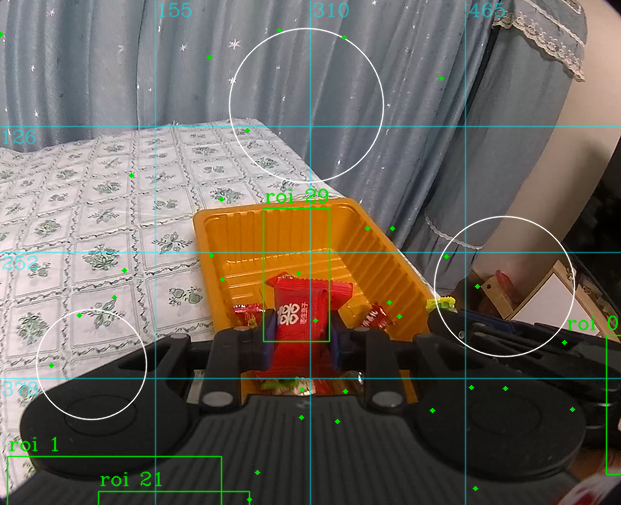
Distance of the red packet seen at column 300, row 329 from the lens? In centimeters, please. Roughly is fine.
Roughly 13cm
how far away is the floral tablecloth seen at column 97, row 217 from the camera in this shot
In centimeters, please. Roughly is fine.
Roughly 35cm
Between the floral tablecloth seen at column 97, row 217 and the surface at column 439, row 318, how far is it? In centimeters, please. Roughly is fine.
Roughly 44cm
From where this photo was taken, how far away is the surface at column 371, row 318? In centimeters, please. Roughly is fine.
Roughly 30cm
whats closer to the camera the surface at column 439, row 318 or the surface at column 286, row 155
The surface at column 439, row 318
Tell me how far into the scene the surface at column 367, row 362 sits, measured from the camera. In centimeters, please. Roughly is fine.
Roughly 8cm
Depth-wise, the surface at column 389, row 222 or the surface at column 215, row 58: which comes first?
The surface at column 215, row 58
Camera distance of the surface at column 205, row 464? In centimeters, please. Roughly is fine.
Roughly 4cm
